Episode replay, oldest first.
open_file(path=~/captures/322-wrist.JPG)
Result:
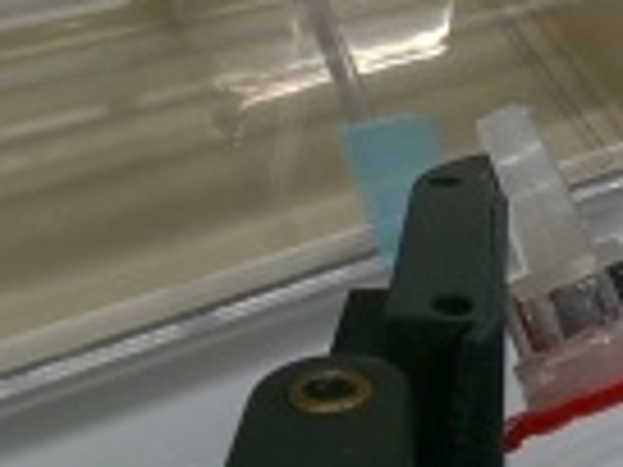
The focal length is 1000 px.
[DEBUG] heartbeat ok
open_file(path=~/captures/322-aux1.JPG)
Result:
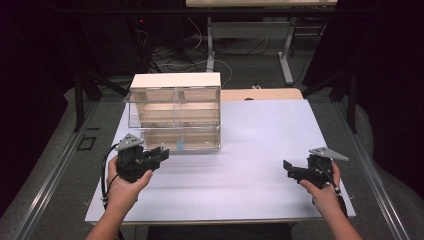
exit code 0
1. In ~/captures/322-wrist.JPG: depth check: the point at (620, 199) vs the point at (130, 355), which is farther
The point at (620, 199) is the farther one.
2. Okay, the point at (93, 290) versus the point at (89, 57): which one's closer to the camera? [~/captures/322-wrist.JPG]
Closer: the point at (93, 290)
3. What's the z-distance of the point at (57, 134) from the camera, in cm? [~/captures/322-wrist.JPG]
Roughly 32.3 cm.
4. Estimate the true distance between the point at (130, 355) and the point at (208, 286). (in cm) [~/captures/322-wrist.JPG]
They're about 2.0 cm apart.
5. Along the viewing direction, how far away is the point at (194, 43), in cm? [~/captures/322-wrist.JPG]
It's roughly 34.4 cm from the lens.
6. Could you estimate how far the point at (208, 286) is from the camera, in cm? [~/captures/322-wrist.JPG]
About 21.5 cm from the camera.
